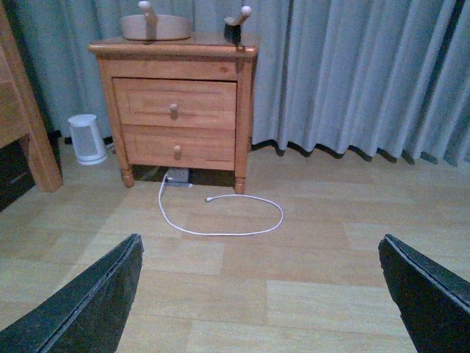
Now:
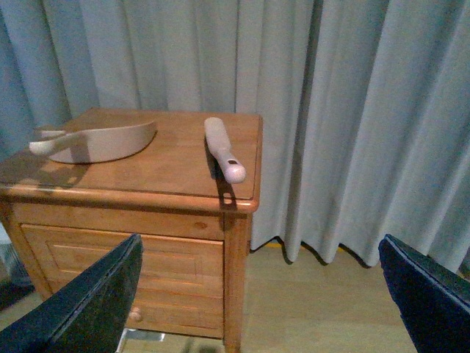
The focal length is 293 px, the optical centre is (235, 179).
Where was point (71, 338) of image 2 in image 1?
on the gripper
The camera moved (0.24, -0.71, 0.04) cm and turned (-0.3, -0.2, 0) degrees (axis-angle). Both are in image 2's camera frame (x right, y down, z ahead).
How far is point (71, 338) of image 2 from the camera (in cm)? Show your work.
Same point in image 1: it moves with the camera, so can't triangulate
Depth by eye ≈ 6.4 cm
